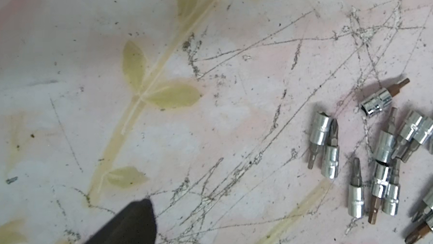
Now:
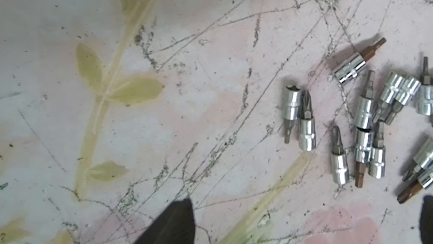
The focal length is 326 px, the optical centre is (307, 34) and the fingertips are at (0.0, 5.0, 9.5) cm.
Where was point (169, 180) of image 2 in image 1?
[188, 195]
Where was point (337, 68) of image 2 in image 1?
[365, 100]
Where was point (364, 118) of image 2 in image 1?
[385, 152]
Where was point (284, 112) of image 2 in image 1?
[312, 136]
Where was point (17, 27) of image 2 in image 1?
[71, 15]
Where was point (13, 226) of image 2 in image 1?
[10, 229]
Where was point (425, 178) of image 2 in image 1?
out of view
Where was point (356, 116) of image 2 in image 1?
[377, 150]
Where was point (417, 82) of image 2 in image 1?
out of view
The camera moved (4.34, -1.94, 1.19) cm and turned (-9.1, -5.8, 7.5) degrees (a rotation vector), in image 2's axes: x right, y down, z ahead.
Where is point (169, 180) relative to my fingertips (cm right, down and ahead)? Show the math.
Same point in image 1: (188, 195)
Lens distortion: small
With the camera's turn undone = (188, 195) rotated by (9.1, 5.8, -7.5) degrees = (247, 142)
Disparity in x = 247 − 169 = 78 px
Pixels from centre = 247 − 307 = -60 px
Depth = (focal length × move right − pixels from centre × move ahead) ÷ disparity = (326 × 4.34 − (-60) × 1.19) ÷ 78 = (1414.84 − (-71.4)) ÷ 78 = 1486.24 ÷ 78 = 19.1 cm
Right of the camera ≈ -8.0 cm
Down from the camera ≈ 8.0 cm
From the fingertips = (right, down, depth) − fingertips = (-8.0, 8.0, 19.1) − (0.0, 5.0, 9.5) = (-8.0, 3.0, 9.6) cm
If I closed now, would that point be between the fingertips? no
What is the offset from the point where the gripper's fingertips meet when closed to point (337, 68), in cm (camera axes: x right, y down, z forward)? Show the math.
Same point in image 1: (365, 100)
Lens distortion: small
With the camera's turn undone = (365, 100) rotated by (9.1, 5.8, -7.5) degrees = (403, 38)
Disparity in x = 403 − 337 = 66 px
Pixels from centre = 403 − 307 = 96 px
Depth = (focal length × move right − pixels from centre × move ahead) ÷ disparity = (326 × 4.34 − 96 × 1.19) ÷ 66 = (1414.84 − 114.24) ÷ 66 = 1300.6 ÷ 66 = 19.7 cm
Right of the camera ≈ 1.8 cm
Down from the camera ≈ 1.9 cm
From the fingertips = (right, down, depth) − fingertips = (1.8, 1.9, 19.7) − (0.0, 5.0, 9.5) = (1.8, -3.1, 10.2) cm
If I closed now, would that point be between the fingertips? no
